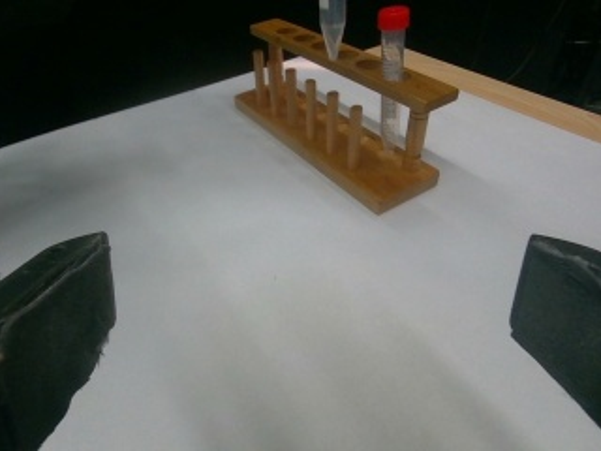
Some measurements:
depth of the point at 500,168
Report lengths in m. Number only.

0.37

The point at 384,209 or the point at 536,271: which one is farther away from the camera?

point at 384,209

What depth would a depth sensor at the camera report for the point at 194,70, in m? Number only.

0.91

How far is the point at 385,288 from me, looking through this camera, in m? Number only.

0.27

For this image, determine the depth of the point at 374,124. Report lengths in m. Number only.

0.43

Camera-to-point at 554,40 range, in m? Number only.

1.35

